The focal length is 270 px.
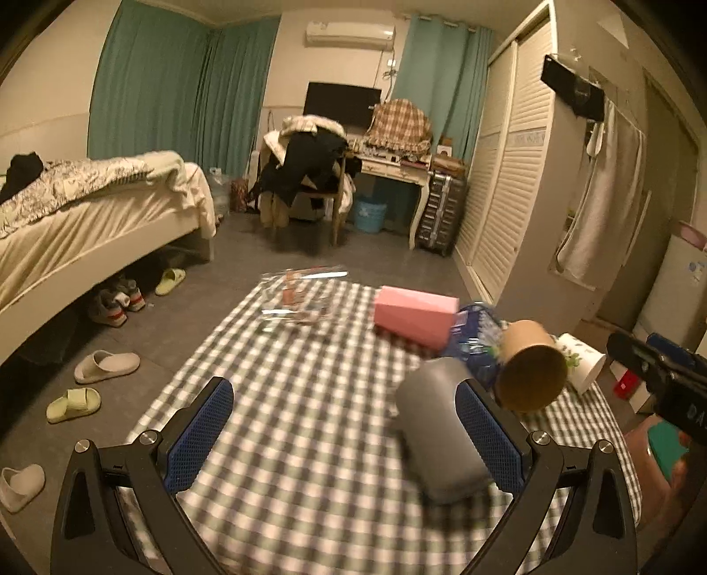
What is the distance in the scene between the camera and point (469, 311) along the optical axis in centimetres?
29.6

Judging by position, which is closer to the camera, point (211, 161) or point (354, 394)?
point (354, 394)

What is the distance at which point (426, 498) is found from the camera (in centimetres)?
16.0

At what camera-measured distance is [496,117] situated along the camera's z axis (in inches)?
59.53

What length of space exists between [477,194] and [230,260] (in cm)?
193.0

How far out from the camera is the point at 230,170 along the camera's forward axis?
278.9 centimetres

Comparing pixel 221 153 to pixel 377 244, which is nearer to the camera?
pixel 377 244

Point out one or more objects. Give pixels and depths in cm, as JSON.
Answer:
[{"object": "blue packet", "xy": [480, 340], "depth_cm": 23.4}, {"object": "pink box", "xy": [416, 316], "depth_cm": 30.6}]

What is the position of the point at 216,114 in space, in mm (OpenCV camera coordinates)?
(-1556, -2299, 2469)

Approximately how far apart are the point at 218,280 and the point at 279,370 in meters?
1.27

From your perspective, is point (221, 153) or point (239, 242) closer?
point (239, 242)

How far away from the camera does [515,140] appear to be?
1.27m

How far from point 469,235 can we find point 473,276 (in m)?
0.46

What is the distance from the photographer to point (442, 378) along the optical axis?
188 mm

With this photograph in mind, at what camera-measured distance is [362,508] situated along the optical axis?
149 millimetres

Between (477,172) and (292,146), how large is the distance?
1.59 metres

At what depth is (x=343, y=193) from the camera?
5.795ft

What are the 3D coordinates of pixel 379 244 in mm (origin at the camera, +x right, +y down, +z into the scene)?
(305, -496, 2276)
